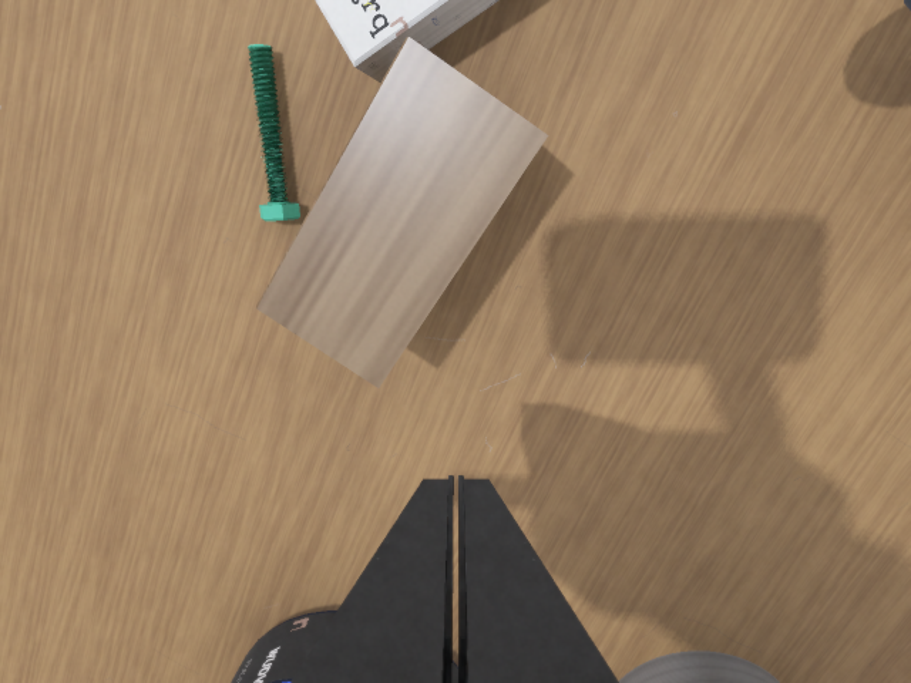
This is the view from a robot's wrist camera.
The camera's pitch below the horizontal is 72 degrees.
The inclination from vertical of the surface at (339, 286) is 90 degrees.
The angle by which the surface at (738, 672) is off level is 85 degrees.
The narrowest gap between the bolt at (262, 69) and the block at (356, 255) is 1.0 cm.
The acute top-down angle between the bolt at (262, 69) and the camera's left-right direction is 88 degrees.
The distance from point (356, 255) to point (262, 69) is 5.8 cm.
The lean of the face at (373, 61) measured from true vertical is 1 degree.
